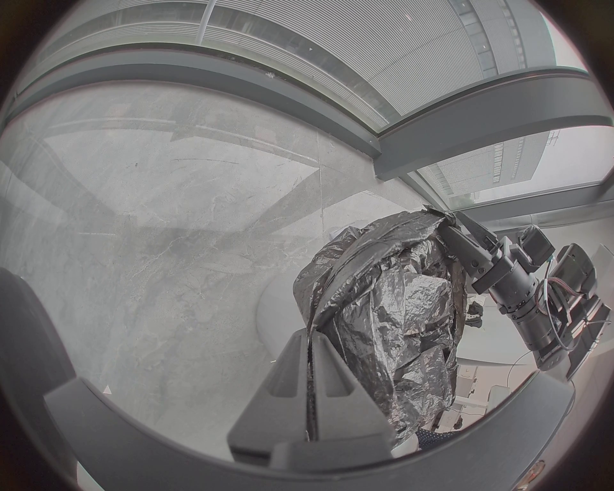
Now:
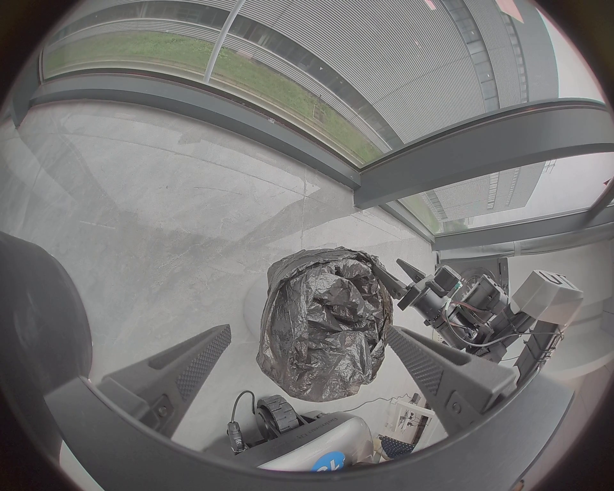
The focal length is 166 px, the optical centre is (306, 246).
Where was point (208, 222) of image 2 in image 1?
[194, 205]
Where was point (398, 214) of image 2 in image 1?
[419, 186]
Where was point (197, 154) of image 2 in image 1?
[175, 119]
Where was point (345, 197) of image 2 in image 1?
[365, 167]
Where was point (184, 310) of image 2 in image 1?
[175, 332]
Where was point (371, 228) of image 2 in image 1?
[395, 203]
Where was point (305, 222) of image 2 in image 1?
[325, 196]
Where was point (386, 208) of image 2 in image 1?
[407, 180]
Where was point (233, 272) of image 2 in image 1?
[236, 272]
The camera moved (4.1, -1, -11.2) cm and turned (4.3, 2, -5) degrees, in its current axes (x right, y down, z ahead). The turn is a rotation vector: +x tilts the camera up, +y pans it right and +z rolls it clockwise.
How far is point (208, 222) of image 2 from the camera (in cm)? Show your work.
Match in image 1: (194, 205)
Lens distortion: too large to triangulate
Estimated depth ≈ 33.4 cm
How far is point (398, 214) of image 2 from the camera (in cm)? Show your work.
Match in image 1: (419, 186)
Lens distortion: too large to triangulate
Estimated depth ≈ 84.7 cm
